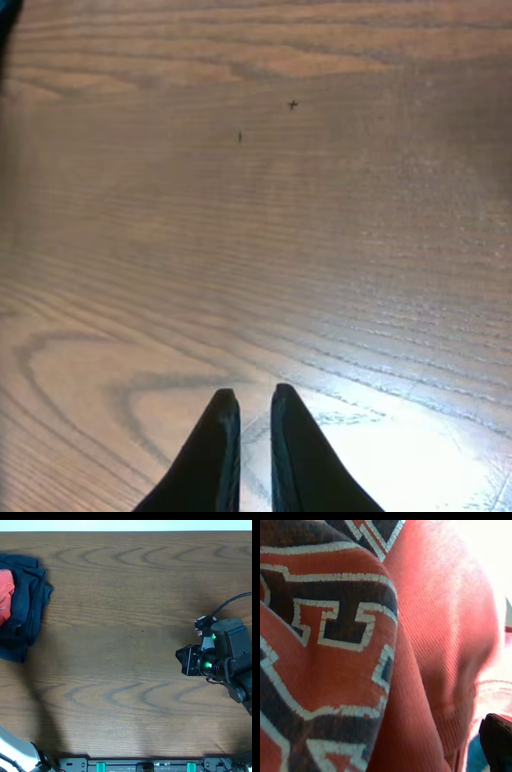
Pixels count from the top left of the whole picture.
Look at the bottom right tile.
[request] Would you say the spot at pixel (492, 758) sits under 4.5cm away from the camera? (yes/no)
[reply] no
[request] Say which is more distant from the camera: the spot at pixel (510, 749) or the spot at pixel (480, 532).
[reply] Probably the spot at pixel (480, 532).
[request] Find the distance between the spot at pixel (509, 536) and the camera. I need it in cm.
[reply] Somewhere near 33.3cm.
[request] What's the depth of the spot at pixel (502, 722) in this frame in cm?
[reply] Approximately 8.5cm.
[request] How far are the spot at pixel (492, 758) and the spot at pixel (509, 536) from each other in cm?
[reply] Around 34.2cm.
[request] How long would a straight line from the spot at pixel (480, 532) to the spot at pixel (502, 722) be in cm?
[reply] It's about 34.3cm.
